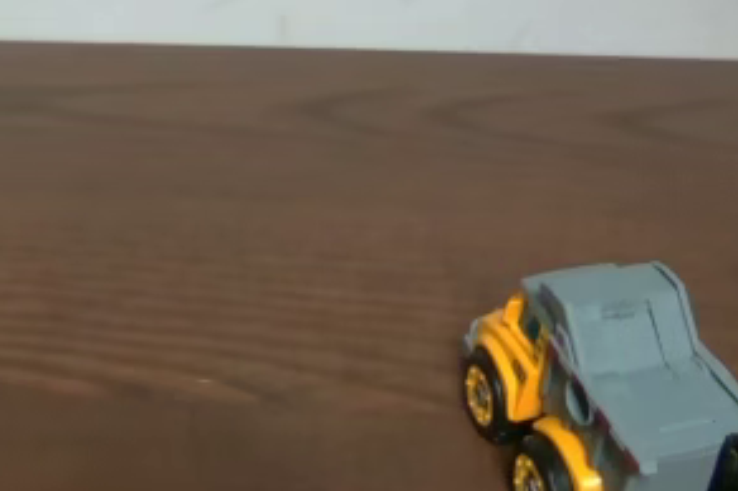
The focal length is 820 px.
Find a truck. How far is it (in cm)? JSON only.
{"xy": [602, 388], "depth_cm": 24.6}
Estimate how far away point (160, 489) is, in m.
0.293
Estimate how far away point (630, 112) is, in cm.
52.6
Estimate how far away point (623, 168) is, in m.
0.470
